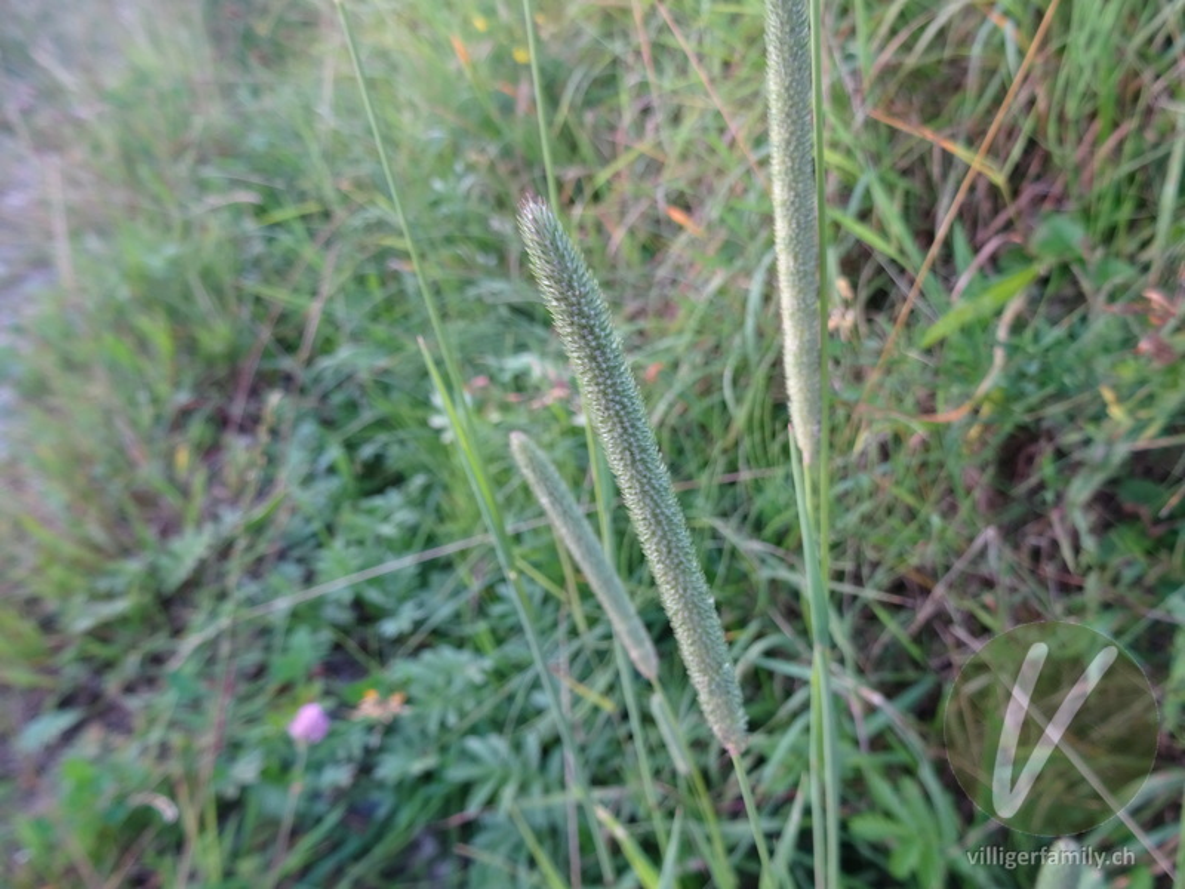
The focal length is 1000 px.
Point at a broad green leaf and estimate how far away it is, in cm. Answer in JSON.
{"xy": [979, 304], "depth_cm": 36.0}
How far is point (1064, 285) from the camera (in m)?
0.40
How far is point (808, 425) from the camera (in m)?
0.24
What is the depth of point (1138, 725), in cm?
32.4
